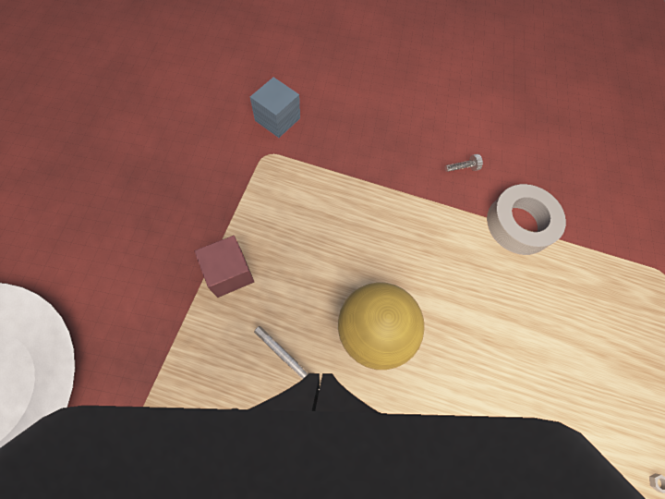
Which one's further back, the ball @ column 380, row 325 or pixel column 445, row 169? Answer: Looks like pixel column 445, row 169.
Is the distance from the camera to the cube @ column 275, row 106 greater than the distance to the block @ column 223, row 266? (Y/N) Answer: Y
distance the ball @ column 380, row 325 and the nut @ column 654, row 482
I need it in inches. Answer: Approximately 8.6 inches.
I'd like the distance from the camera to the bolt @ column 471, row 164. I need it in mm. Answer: Around 333 millimetres.
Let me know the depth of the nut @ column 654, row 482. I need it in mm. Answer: Approximately 251 millimetres.
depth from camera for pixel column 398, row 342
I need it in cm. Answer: Estimated at 22.8 centimetres.
